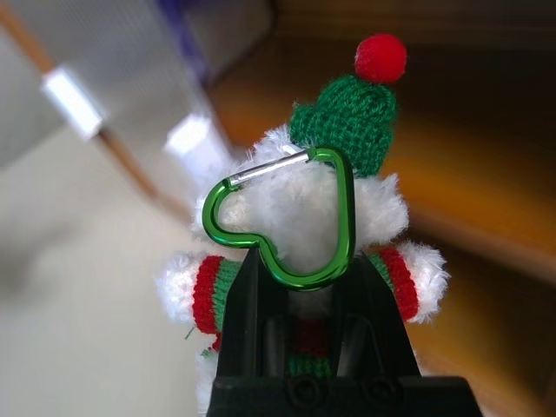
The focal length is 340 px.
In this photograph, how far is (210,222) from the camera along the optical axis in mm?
99

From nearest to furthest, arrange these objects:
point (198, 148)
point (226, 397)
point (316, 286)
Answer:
point (226, 397), point (316, 286), point (198, 148)

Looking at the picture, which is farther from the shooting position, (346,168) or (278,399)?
(346,168)

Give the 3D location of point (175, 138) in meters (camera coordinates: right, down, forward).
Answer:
(-0.059, -0.042, 0.207)

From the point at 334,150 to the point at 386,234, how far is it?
3.0 cm

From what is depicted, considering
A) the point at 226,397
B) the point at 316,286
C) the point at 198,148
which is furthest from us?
the point at 198,148

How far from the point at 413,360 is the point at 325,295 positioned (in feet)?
0.077

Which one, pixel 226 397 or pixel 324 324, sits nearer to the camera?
pixel 226 397

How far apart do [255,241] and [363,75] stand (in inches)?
2.46

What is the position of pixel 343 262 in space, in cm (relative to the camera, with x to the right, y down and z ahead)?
(1.7, 1.3, 8.3)

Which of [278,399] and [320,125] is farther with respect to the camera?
[320,125]

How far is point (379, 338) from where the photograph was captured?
0.071 metres

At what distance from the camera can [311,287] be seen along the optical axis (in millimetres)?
81

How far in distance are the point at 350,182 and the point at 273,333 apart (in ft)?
0.143

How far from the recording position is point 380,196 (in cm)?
10.0

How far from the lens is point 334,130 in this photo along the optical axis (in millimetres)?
101

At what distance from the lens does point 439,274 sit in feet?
0.326

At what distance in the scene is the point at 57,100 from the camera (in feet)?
1.037

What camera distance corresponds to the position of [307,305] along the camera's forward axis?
8.4cm

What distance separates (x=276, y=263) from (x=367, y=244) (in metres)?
0.031

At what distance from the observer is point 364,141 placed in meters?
0.100

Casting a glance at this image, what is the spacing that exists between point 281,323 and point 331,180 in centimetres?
4.1

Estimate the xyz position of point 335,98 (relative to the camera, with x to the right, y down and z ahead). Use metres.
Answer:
(0.019, -0.034, 0.107)
